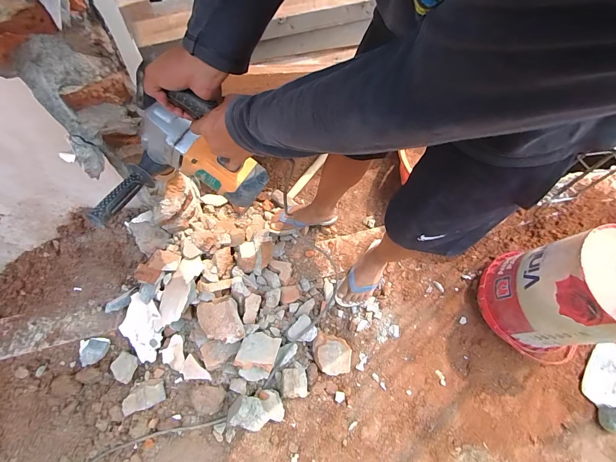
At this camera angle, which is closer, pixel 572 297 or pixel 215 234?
pixel 572 297

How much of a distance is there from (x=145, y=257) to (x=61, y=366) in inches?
15.19

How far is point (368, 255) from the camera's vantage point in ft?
3.35

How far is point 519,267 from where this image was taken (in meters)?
0.93

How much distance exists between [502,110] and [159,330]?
1.01m

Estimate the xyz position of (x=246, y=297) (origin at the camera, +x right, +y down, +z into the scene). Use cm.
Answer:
(-19.2, 20.7, 97.1)

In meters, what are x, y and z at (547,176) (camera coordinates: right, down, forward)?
(0.307, -0.069, 0.400)

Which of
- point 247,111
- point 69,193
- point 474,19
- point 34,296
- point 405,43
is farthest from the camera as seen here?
point 34,296

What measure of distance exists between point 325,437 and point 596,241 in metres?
0.87

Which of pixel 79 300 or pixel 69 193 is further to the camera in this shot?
pixel 79 300

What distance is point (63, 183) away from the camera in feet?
2.74

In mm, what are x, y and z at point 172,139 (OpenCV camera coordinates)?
(-226, -153, 522)

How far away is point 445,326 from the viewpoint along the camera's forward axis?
42.13 inches

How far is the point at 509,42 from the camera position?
0.14 meters

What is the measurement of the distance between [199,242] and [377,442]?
0.78 m

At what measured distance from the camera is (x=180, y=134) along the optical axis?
529mm

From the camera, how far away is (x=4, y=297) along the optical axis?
3.385 ft

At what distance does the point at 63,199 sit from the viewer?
89.3 centimetres

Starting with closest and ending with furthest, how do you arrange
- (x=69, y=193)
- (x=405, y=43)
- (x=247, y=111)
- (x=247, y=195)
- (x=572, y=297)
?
(x=405, y=43) < (x=247, y=111) < (x=247, y=195) < (x=572, y=297) < (x=69, y=193)

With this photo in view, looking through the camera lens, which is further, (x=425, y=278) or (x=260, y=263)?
(x=425, y=278)

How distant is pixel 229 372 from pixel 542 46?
3.247 feet

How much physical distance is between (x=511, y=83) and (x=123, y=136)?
0.76 metres

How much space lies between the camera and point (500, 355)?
3.394 feet
